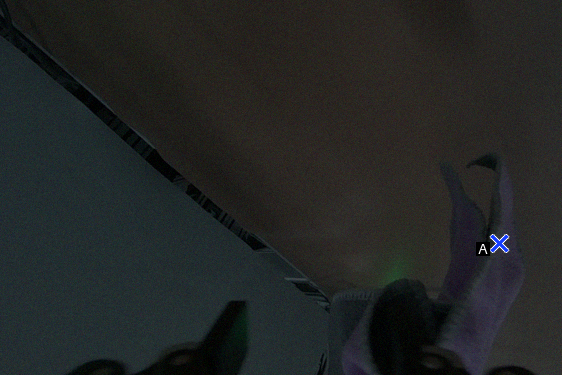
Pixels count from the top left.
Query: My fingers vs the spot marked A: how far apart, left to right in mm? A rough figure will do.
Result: It's 82 mm right.
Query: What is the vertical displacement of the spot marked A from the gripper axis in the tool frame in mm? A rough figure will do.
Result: 32 mm up in the wrist view.
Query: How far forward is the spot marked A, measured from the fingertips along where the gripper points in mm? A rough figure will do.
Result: 27 mm in the pointing direction.
